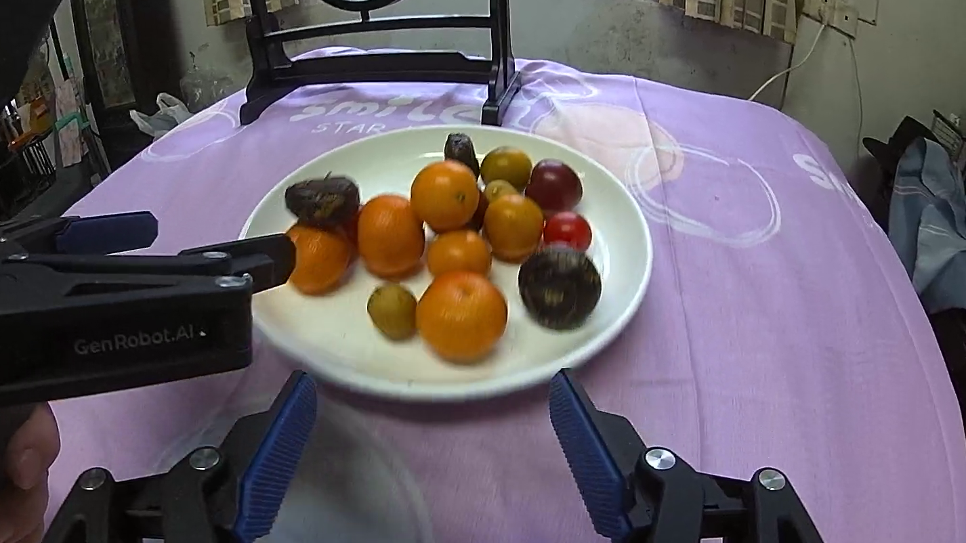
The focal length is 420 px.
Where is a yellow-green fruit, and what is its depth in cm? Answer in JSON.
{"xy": [392, 307], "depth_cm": 20.3}
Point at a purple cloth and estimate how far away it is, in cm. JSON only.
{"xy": [780, 340], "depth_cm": 18.5}
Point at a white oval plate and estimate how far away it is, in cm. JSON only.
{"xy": [328, 334], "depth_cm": 21.9}
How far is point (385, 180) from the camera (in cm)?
32.9
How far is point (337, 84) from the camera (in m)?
0.547
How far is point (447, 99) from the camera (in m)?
0.471
